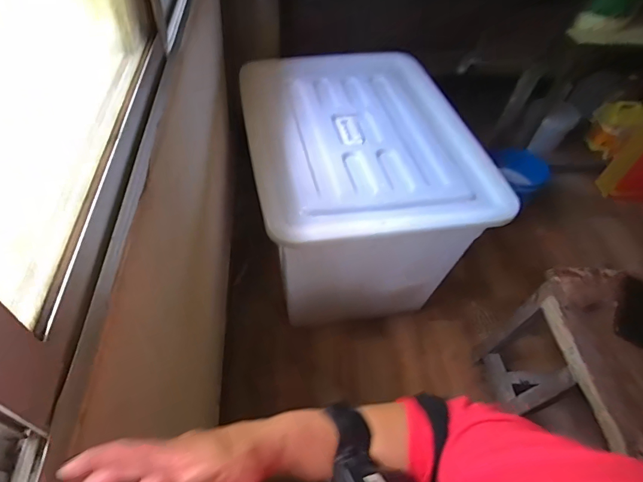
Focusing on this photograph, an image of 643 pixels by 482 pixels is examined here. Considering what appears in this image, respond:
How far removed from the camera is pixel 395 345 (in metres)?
1.397

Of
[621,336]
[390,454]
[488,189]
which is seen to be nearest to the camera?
[390,454]

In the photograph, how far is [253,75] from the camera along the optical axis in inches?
51.68

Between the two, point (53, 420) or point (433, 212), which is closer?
point (53, 420)

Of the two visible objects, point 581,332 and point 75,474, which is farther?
point 581,332

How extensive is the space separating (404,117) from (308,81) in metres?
0.332

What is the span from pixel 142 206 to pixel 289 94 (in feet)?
2.902

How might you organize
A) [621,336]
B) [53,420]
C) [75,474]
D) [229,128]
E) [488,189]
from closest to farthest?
[75,474], [53,420], [621,336], [488,189], [229,128]

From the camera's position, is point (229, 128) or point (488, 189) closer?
point (488, 189)

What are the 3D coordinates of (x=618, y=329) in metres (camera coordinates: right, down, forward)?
(0.650, 0.194, 0.965)

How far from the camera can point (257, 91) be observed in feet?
4.167

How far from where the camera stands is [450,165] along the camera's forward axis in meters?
1.154

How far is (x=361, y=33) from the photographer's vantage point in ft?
4.676

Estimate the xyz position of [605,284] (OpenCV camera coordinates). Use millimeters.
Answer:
(644, 100, 1000)

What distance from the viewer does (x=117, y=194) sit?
1.491 ft

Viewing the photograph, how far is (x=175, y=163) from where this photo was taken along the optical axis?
705 millimetres

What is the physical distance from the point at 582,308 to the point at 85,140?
1.073m

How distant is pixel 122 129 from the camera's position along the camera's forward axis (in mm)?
479

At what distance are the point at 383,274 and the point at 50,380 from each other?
1068mm

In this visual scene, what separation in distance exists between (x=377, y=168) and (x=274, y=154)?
0.283 metres

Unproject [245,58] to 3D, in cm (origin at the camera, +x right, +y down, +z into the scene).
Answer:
(-27.0, -64.4, 141.0)

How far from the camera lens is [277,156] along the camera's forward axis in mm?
1113

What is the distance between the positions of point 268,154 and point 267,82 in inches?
13.25
